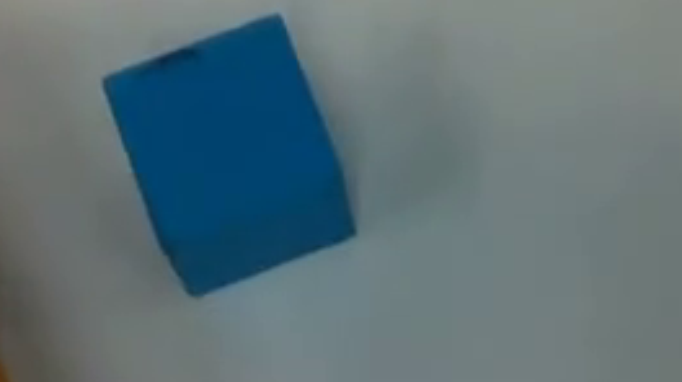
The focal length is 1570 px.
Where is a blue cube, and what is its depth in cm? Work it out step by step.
Pixel: (228, 153)
Endpoints: (190, 44), (273, 266)
Size in the image = √((273 - 190)² + (266 - 44)²) = 237 px
True size ≈ 6.5 cm
Distance from the camera = focal length · true size / size in the image = 1570 · 6.5 / 237 = 43.1 cm
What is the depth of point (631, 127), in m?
0.454
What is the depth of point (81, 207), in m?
0.450
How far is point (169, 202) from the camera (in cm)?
39.5
